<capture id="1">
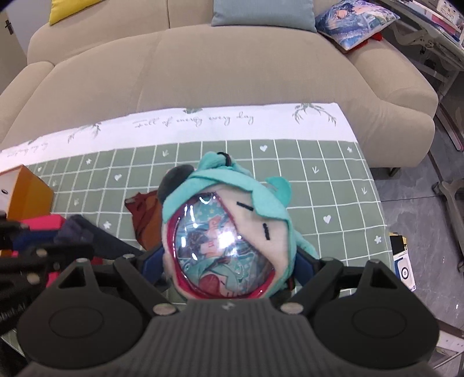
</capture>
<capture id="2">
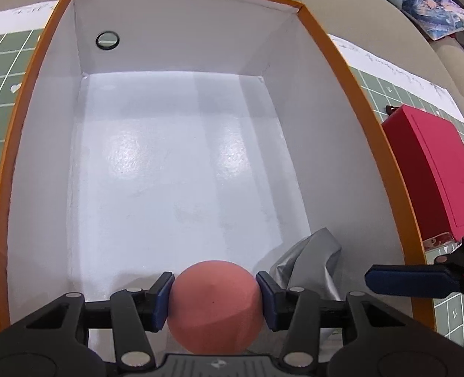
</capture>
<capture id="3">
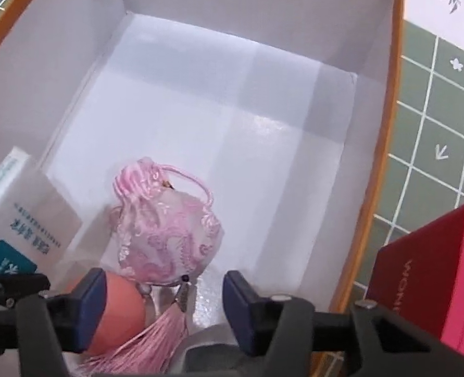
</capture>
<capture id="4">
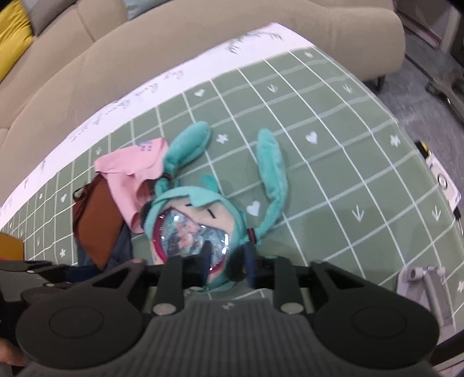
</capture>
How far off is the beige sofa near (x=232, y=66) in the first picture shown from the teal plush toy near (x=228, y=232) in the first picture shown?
21.9 inches.
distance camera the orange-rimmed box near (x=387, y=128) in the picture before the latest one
6.3 inches.
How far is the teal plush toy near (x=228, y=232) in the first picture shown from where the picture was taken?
5.1 inches.
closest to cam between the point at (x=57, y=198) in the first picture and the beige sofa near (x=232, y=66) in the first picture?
The point at (x=57, y=198) in the first picture.
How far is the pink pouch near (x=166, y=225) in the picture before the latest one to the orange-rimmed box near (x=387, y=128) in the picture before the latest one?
5.3 inches.
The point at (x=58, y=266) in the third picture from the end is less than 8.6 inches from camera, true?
Yes.
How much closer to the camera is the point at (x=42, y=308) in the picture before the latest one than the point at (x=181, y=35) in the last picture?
12.6 inches.
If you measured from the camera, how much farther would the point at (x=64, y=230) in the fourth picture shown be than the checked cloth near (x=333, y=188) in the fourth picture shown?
2.6 inches.
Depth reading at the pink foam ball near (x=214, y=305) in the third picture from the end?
4.5 inches.
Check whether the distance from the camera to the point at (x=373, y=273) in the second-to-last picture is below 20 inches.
Yes.
